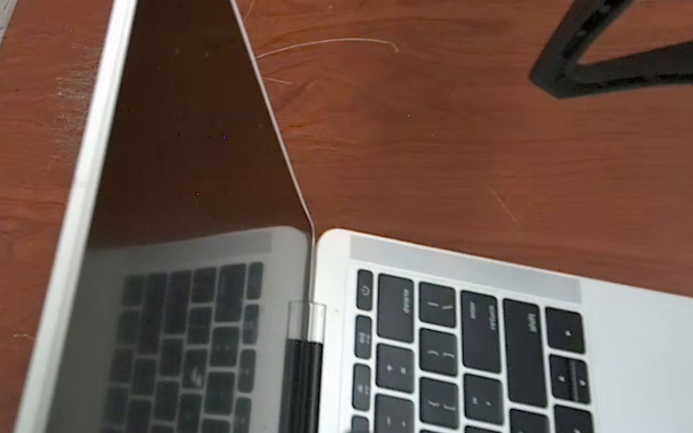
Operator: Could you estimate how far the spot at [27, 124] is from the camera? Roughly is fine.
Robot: approx. 50 centimetres
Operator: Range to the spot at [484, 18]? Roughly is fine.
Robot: approx. 42 centimetres
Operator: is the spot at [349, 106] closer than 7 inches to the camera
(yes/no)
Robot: no
